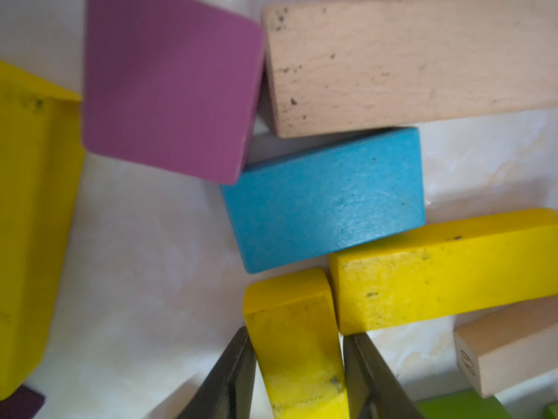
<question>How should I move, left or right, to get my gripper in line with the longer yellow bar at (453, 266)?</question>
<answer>Right</answer>
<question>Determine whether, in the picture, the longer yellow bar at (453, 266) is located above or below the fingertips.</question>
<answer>Above</answer>
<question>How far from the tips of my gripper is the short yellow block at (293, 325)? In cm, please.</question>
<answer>2 cm</answer>
